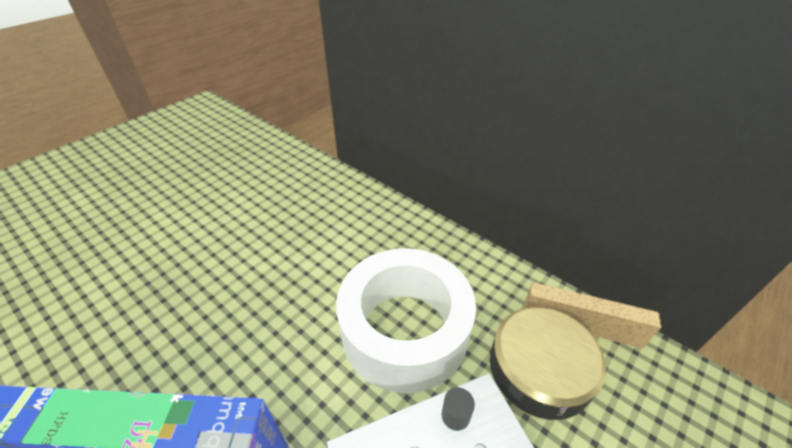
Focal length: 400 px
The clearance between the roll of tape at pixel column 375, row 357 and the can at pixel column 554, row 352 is 2.0 centimeters.
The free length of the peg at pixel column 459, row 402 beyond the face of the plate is 2.2 centimeters.
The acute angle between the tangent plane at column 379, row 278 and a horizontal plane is 89 degrees.
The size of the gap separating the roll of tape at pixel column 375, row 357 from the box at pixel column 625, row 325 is 5.4 centimeters.
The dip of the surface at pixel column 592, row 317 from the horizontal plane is 90 degrees.
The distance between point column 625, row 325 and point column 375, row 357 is 21.5 centimeters.
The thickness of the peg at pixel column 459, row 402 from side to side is 2.1 centimeters.
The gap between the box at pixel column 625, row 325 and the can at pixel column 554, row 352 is 0.6 centimeters.
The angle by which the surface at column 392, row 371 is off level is 90 degrees.
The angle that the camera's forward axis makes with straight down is 46 degrees.
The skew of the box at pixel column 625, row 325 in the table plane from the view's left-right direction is 18 degrees.
